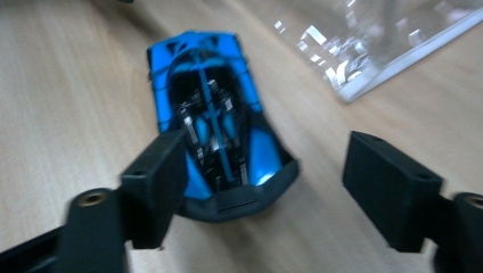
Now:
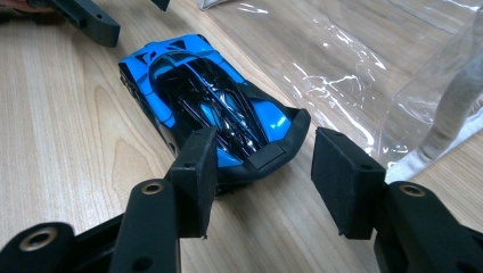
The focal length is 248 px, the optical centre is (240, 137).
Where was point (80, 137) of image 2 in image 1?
[100, 68]
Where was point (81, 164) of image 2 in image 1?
[105, 88]
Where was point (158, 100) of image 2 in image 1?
moved
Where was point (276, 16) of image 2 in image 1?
out of view
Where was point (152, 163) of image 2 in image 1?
hidden
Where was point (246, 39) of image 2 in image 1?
out of view
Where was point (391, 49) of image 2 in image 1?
out of view
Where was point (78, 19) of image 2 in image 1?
moved
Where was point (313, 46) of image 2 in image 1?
out of view
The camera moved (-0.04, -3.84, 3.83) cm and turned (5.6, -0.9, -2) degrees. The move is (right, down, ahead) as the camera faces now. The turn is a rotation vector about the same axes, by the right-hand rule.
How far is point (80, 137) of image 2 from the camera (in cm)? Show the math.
In image 1: (100, 68)
Lens distortion: small
Corrected for the turn = (100, 68) rotated by (-5.6, 0.9, 2) degrees = (110, 89)
Disparity in y = 89 - 137 = -48 px
Pixels from centre = 89 - 137 = -48 px
Depth = (focal length * move down - pixels from centre * move ahead) / disparity = (248 * (-3.84) - (-48) * 3.83) / (-48) = (-952.32 - (-183.84)) / (-48) = -768.48 / (-48) = 16.0 cm
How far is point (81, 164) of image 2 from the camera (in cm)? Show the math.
In image 1: (105, 88)
Lens distortion: small
Corrected for the turn = (105, 88) rotated by (-5.6, 0.9, 2) degrees = (113, 109)
Disparity in y = 109 - 164 = -55 px
Pixels from centre = 109 - 137 = -28 px
Depth = (focal length * move down - pixels from centre * move ahead) / disparity = (248 * (-3.84) - (-28) * 3.83) / (-55) = (-952.32 - (-107.24)) / (-55) = -845.08 / (-55) = 15.4 cm
